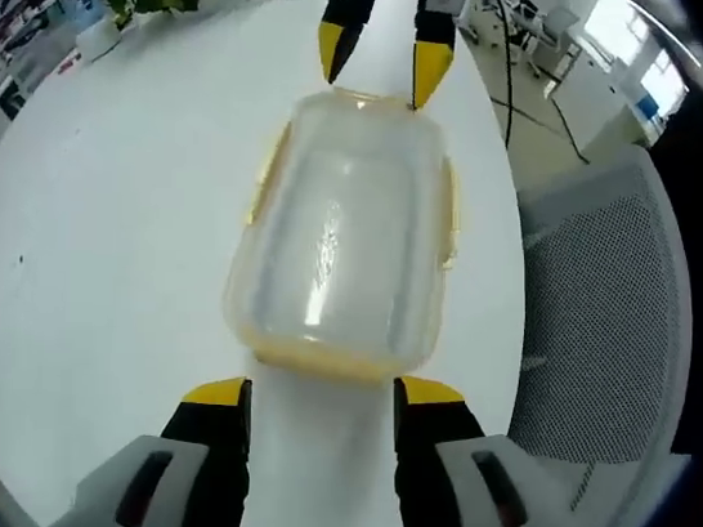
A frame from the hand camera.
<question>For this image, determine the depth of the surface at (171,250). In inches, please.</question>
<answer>7.5 inches</answer>
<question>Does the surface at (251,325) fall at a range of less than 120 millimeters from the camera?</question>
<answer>no</answer>
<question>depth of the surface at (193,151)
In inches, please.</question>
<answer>8.7 inches</answer>
